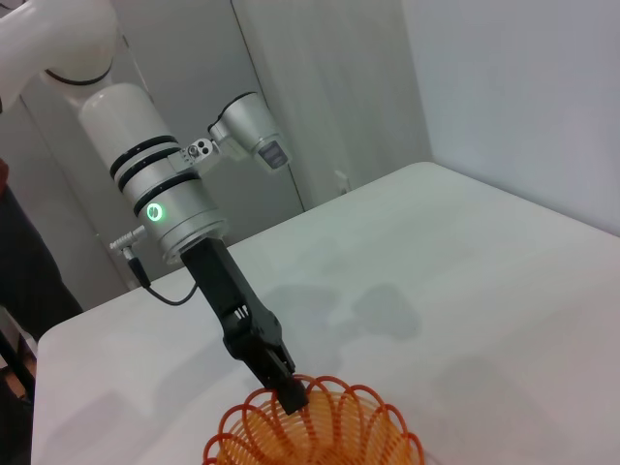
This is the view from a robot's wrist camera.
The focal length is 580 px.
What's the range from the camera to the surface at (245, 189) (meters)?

2.09m

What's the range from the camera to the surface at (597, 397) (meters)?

0.45m

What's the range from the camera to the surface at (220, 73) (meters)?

1.89m

